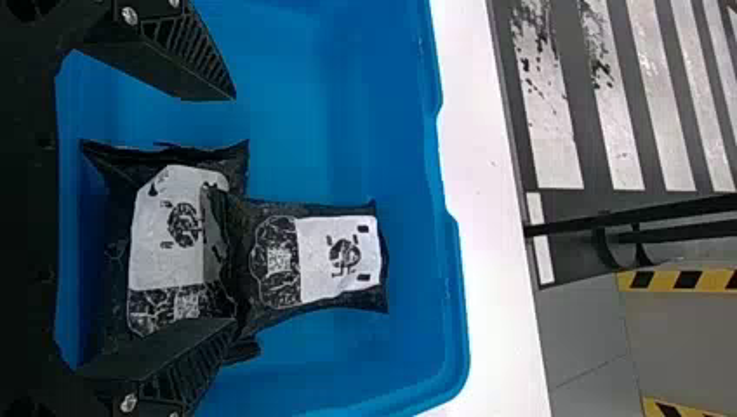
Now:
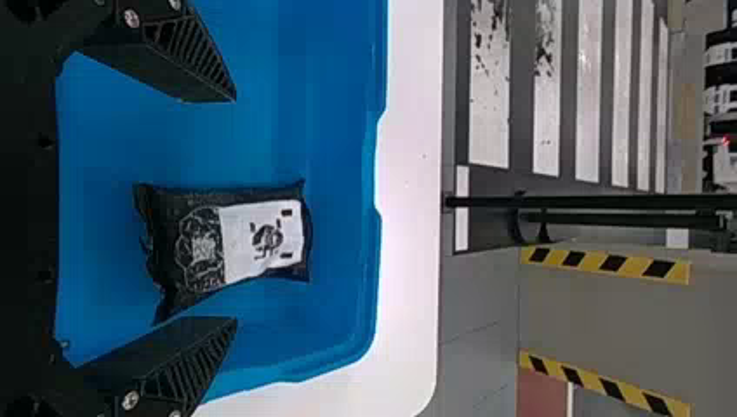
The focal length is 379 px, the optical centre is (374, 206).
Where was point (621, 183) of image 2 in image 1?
[725, 188]
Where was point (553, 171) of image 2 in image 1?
[637, 185]
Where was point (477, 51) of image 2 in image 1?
[526, 75]
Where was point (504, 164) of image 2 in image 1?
[579, 184]
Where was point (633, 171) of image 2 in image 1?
[735, 173]
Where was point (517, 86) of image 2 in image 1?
[576, 102]
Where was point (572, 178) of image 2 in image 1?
[662, 189]
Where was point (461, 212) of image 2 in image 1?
[540, 242]
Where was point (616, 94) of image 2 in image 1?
[694, 93]
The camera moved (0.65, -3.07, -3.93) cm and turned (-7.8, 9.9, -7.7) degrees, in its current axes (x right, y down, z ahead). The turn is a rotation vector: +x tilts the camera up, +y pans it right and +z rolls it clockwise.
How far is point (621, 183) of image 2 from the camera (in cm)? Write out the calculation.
Match in image 1: (725, 188)
Lens distortion: small
With the camera's turn undone = (725, 188) rotated by (7.8, -9.9, 7.7) degrees = (624, 179)
Shift in y = 179 − 183 = -4 px, too small to triangulate
Depth ≈ 368.6 cm
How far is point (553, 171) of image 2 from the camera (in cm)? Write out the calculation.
Match in image 1: (637, 185)
Lens distortion: small
With the camera's turn undone = (637, 185) rotated by (7.8, -9.9, 7.7) degrees = (555, 166)
Shift in y = 166 − 171 = -5 px, too small to triangulate
Depth ≈ 257.0 cm
